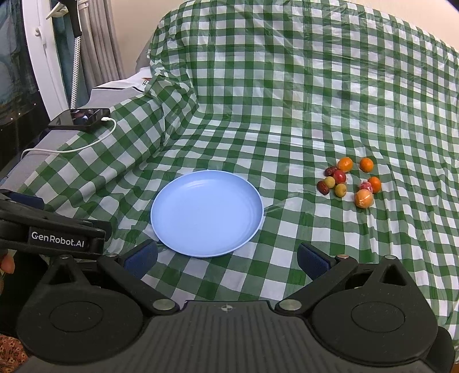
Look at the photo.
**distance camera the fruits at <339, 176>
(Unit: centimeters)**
41.7 centimeters

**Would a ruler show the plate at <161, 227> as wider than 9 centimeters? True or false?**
true

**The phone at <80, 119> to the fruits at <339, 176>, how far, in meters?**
0.564 meters

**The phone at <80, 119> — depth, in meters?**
0.355 meters

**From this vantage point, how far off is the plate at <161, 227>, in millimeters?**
353 millimeters

